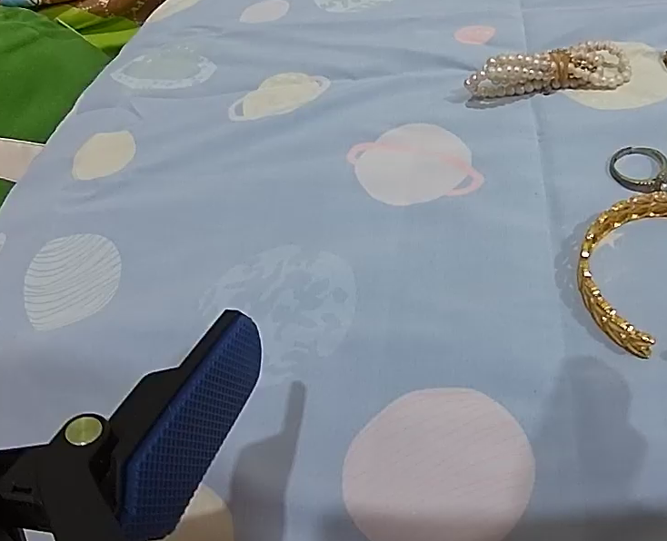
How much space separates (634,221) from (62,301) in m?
0.21

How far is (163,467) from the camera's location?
0.278 feet

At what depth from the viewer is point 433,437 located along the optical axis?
0.458 ft

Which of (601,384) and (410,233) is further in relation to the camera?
(410,233)

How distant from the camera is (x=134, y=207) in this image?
8.70 inches

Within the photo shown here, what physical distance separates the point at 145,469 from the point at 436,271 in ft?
0.37

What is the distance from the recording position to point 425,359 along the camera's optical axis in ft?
0.50

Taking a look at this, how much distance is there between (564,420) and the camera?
13.1cm

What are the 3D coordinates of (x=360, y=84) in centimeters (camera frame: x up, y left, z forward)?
(8.1, -1.0, 23.5)

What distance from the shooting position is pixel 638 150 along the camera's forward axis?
173 millimetres

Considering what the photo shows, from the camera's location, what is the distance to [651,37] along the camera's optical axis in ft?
0.68

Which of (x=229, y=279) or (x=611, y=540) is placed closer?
(x=611, y=540)

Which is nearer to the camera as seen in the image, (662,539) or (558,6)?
(662,539)

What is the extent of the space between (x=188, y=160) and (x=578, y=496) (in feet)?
0.63

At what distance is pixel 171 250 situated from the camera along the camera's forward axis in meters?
0.20

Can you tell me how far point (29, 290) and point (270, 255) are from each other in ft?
0.36

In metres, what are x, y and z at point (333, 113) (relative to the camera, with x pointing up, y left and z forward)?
(0.064, 0.001, 0.227)

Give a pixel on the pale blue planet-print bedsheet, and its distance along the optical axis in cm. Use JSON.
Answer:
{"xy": [319, 192], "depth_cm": 20.1}
